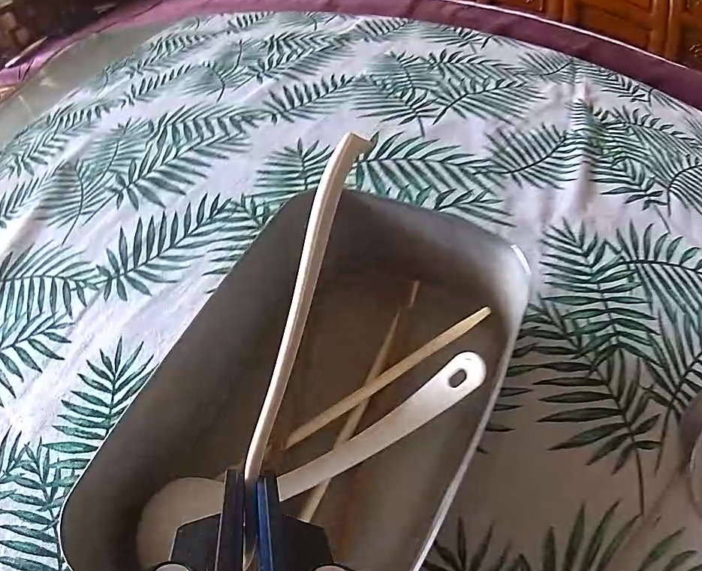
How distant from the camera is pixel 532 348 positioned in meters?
0.23

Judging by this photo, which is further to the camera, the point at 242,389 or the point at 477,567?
the point at 242,389

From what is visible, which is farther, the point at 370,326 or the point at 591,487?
the point at 370,326

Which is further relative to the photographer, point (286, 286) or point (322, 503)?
point (286, 286)

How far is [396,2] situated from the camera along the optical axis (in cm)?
94.9

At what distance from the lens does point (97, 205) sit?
13.18 inches

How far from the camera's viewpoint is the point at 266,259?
0.717ft

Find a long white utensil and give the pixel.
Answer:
(307, 286)

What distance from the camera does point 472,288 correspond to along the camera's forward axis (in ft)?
0.76

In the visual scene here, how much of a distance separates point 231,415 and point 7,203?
1.152 feet

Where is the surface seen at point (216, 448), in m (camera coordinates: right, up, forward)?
(-0.062, -0.076, 0.200)

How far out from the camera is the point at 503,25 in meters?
0.85

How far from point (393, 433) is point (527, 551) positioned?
0.08m

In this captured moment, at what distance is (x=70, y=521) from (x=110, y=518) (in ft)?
0.07

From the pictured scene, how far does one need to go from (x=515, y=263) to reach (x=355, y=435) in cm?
10.7

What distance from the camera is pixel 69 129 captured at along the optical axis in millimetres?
440

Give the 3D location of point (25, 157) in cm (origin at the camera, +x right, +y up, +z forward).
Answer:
(-35.5, 16.7, 42.1)

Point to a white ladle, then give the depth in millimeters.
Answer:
[388, 421], 191 millimeters

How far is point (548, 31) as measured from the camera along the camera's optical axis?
846 mm

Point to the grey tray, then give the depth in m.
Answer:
(430, 466), 0.193 m
